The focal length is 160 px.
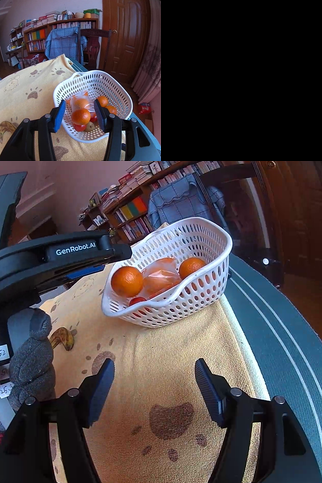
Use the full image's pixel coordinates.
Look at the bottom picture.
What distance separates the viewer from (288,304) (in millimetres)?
143

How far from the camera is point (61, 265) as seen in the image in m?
0.064

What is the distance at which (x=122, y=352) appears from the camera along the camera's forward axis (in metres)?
0.206

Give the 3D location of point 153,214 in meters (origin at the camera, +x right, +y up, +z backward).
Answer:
(-0.048, 0.837, -1.025)

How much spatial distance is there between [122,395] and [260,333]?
16.3 centimetres

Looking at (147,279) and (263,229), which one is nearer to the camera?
(147,279)

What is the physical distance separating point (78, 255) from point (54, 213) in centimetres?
528.3

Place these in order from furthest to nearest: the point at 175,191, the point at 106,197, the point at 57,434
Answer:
1. the point at 106,197
2. the point at 175,191
3. the point at 57,434

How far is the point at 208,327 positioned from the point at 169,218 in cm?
113.3

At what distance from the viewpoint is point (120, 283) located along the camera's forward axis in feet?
0.556

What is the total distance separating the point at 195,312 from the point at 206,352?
51 millimetres

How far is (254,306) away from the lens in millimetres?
166

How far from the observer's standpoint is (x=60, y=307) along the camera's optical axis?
1.562 feet

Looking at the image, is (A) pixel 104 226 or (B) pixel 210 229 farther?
(A) pixel 104 226

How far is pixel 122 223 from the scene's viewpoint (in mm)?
1622

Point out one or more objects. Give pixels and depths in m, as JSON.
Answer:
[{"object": "paw-print cloth", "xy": [180, 358], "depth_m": 0.161}]

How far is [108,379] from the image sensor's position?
10.0 centimetres

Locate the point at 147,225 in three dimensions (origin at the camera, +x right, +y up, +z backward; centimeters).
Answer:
(-13.9, 104.7, -148.3)
